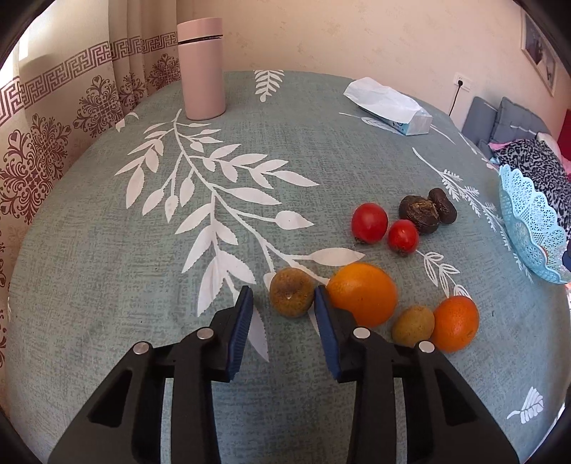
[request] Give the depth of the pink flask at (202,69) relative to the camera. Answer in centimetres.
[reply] 21.8 centimetres.
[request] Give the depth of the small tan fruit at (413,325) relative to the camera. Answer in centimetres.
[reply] 10.2 centimetres.
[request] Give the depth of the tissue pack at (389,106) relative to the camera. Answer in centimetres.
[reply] 27.3 centimetres.
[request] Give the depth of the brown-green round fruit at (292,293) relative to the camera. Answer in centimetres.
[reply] 11.1 centimetres.
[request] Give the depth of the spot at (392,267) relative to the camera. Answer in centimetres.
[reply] 14.8 centimetres.
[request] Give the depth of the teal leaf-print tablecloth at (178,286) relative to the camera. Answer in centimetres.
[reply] 12.7 centimetres.
